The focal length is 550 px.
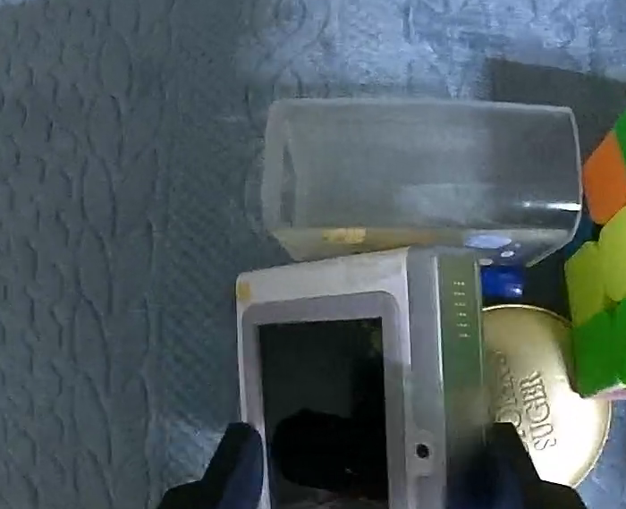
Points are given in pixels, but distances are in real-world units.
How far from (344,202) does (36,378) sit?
0.352 ft

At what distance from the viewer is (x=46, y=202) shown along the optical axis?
15.1 cm

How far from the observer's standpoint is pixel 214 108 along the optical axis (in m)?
0.150

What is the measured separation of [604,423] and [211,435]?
0.100 m

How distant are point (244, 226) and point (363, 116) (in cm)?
5.4

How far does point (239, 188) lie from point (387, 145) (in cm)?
5.7

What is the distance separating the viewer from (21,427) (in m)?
0.143

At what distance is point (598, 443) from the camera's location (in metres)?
0.115

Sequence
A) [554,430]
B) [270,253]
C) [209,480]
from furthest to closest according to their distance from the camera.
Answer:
1. [270,253]
2. [554,430]
3. [209,480]

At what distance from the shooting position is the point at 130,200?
14.8 centimetres

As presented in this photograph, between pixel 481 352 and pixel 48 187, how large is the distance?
0.424 feet

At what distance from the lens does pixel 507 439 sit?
9.9 cm

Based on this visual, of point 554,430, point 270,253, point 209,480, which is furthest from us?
point 270,253

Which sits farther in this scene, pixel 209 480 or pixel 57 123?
pixel 57 123

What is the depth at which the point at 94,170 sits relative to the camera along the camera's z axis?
151 mm

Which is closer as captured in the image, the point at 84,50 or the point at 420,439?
the point at 420,439

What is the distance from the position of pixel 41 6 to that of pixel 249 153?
10.1 cm

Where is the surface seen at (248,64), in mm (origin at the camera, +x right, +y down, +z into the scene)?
(-19, -54, 151)

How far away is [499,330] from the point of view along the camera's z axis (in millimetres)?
121

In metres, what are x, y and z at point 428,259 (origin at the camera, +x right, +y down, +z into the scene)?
(0.021, 0.001, 0.100)

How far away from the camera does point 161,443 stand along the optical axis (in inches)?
5.44

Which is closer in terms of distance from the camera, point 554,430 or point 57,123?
point 554,430

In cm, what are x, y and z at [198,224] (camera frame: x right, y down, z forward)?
(-3.1, -0.8, 14.6)
